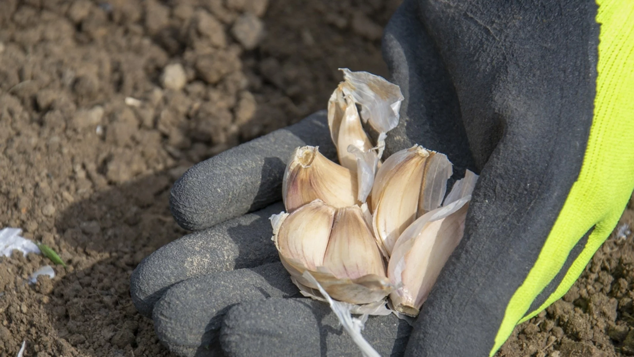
From the garlic clove at (x=428, y=249) to pixel (x=546, y=49) it is 7.5 centimetres.
The range offset of pixel (x=45, y=238) beyond pixel (x=546, y=49) is 5.6 centimetres.
As the crow flies, pixel (x=45, y=238) to pixel (x=440, y=233) is 15.6 centimetres.
Measured from the camera, the garlic clove at (x=428, y=249) is 27.2 centimetres away.
Along the camera's viewing axis, pixel (x=601, y=304) is 29.7 centimetres out.
